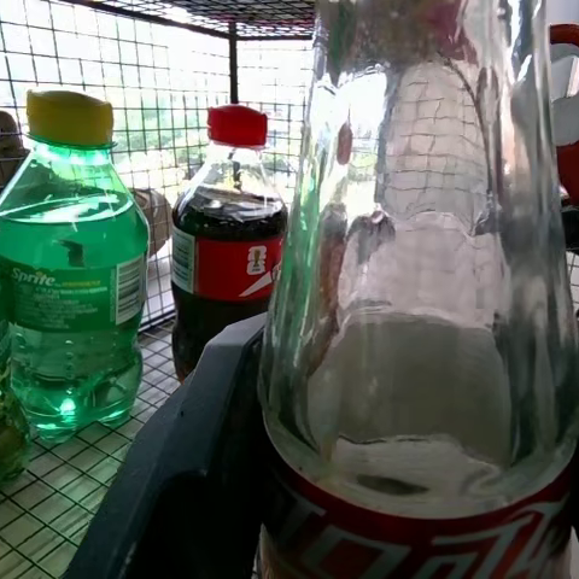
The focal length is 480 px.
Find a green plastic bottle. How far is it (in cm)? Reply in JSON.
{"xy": [63, 264], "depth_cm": 18.6}
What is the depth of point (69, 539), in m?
0.180
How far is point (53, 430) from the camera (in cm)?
22.2
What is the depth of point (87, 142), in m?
0.187
